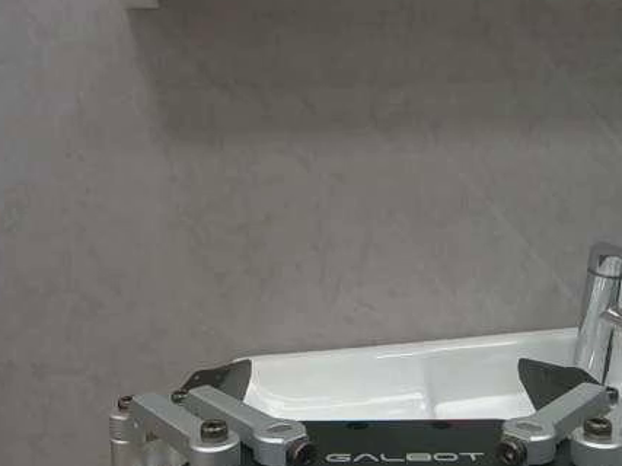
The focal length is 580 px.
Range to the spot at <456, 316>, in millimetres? Roughly 660 millimeters.
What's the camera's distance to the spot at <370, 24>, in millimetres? Roughly 575 millimeters.
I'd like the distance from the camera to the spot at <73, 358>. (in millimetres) Roughly 628 millimeters.
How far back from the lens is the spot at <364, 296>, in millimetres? Roughly 643 millimeters.
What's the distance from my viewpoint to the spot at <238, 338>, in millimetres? Roughly 640 millimeters.
